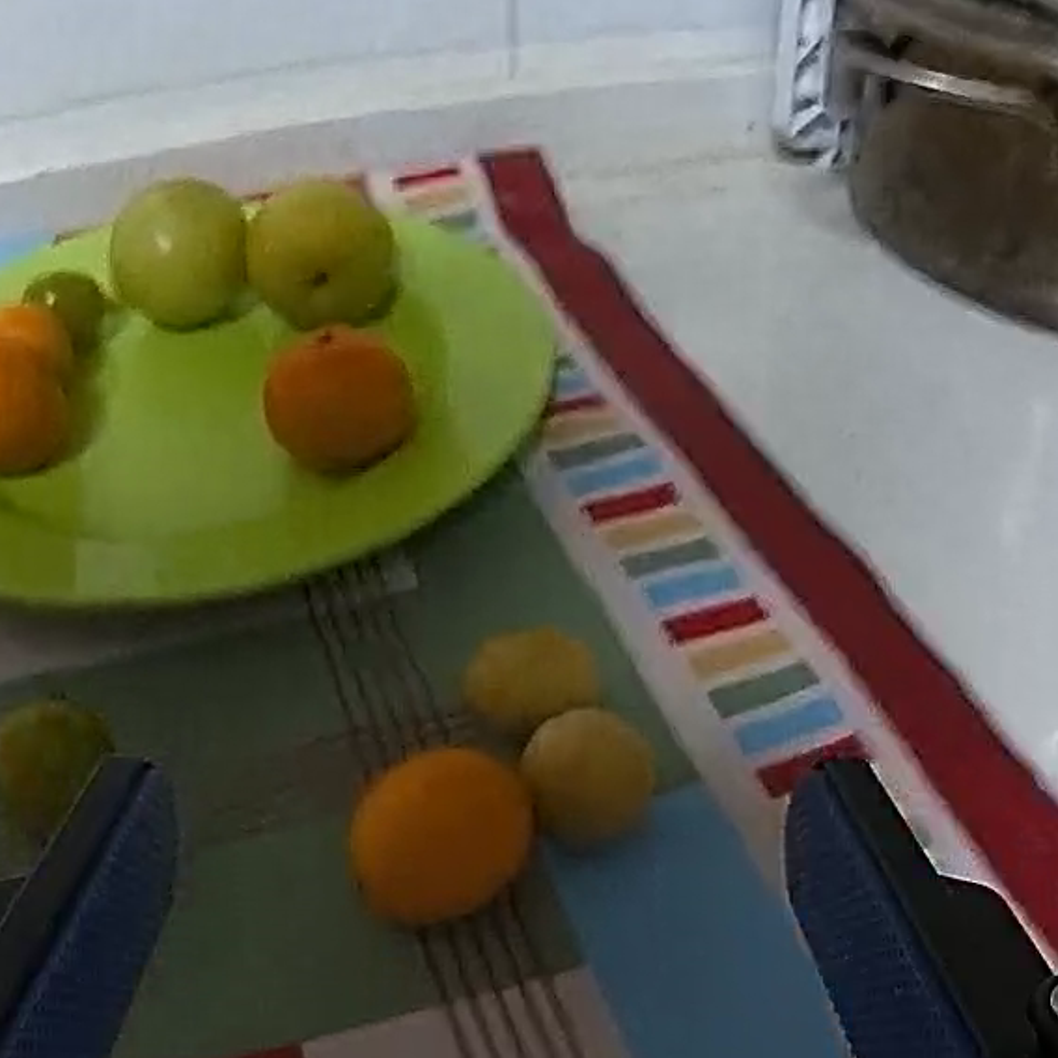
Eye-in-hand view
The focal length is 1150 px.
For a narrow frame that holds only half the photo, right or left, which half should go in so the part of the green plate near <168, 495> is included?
left

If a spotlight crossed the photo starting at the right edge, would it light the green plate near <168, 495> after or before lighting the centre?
after

